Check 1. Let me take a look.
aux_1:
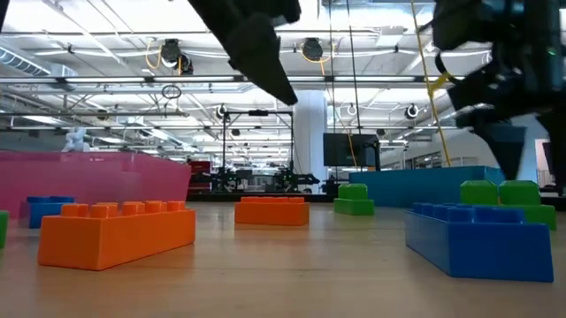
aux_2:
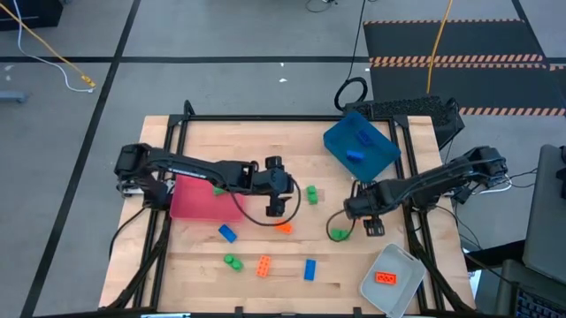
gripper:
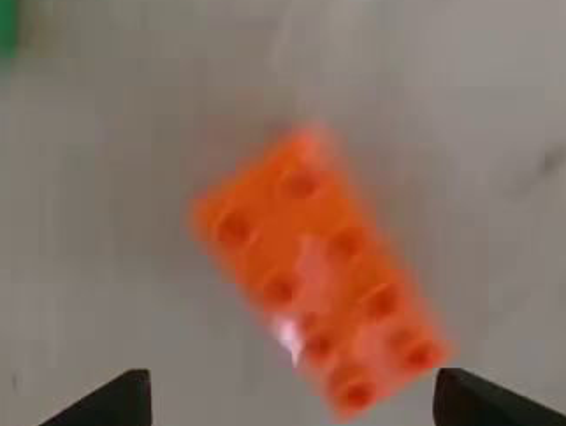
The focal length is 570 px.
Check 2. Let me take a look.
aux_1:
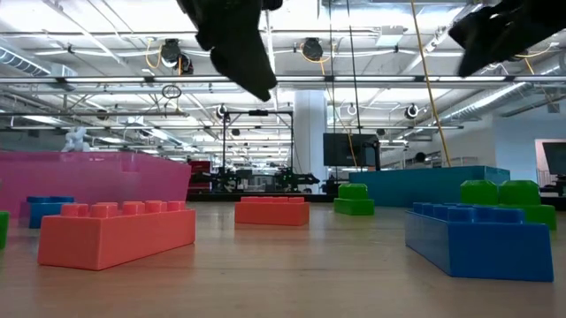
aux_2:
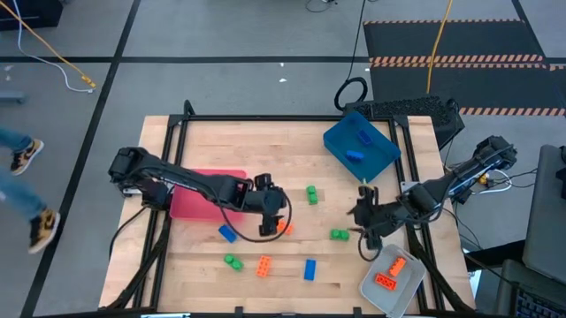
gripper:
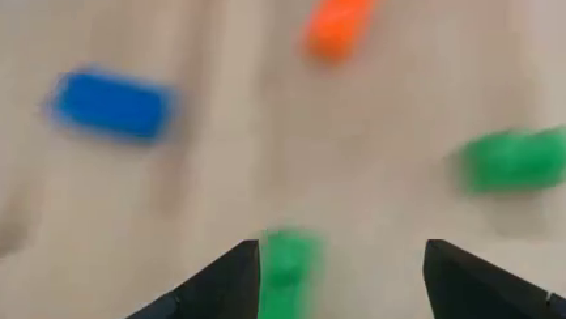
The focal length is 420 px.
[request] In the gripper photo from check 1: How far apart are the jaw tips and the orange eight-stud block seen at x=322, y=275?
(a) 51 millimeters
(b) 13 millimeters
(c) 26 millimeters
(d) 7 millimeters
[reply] (c)
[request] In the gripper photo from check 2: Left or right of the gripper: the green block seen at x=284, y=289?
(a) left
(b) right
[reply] (a)
